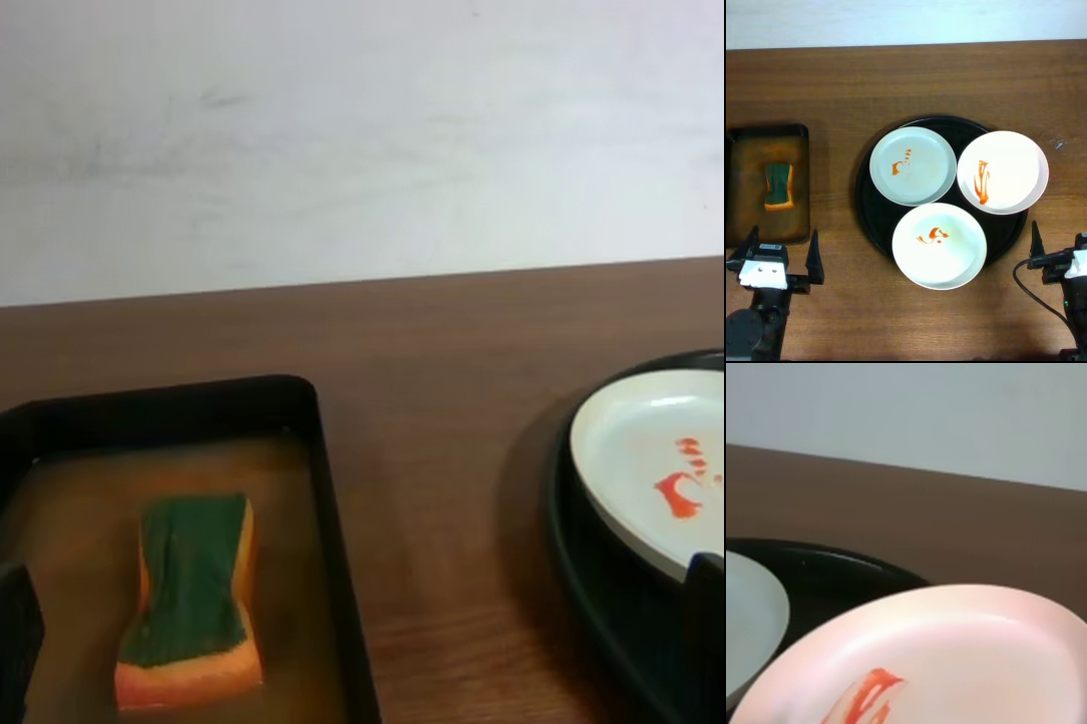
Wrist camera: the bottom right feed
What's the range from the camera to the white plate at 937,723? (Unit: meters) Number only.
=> 0.305
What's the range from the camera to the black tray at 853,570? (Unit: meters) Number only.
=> 0.432
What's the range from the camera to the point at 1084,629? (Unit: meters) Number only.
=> 0.311
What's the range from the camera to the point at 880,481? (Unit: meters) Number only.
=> 0.619
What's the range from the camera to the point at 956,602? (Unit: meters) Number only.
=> 0.367
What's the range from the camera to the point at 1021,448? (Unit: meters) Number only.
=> 0.604
